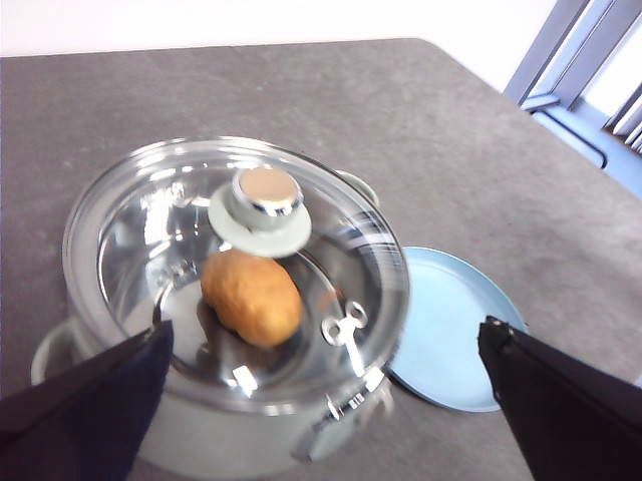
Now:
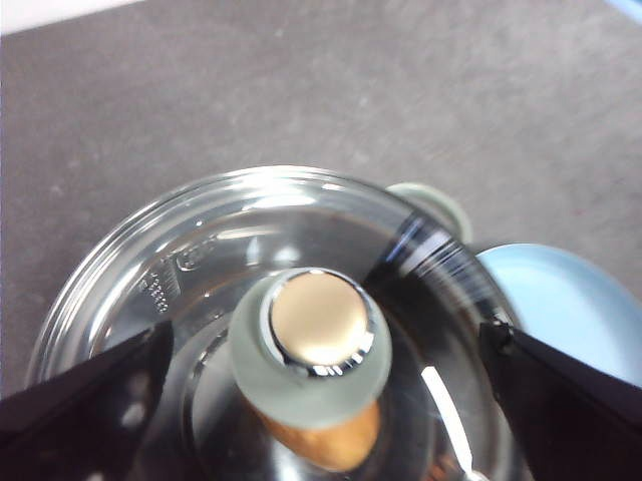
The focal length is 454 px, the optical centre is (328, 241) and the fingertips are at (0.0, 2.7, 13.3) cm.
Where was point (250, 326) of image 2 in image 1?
[224, 200]
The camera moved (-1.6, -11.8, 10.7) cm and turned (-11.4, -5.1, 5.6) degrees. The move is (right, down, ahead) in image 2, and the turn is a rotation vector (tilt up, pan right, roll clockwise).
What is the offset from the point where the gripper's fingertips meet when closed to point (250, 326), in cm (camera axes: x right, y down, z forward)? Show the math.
Same point in image 1: (224, 200)
Lens distortion: small
With the camera's turn undone = (224, 200) rotated by (11.4, 5.1, -5.6) degrees = (255, 116)
Shift in y = 116 - 326 = -210 px
Pixels from centre = 116 - 241 = -125 px
Depth = (focal length × move down - pixels from centre × move ahead) / shift = (454 × (-11.8) - (-125) × 10.7) / (-210) = (-5357.2 - (-1337.5)) / (-210) = -4019.7 / (-210) = 19.1 cm
Right of the camera = (x - centre x) × depth / focal length = (250 - 328) × 19.1 / 454 = -3.3 cm
Down from the camera = (y - centre y) × depth / focal length = (326 - 241) × 19.1 / 454 = 3.6 cm
Offset = (right, down, depth) - fingertips = (-3.3, 3.6, 19.1) - (0.0, 2.7, 13.3) = (-3.3, 0.9, 5.8) cm
Is that point where the fingertips would close? no
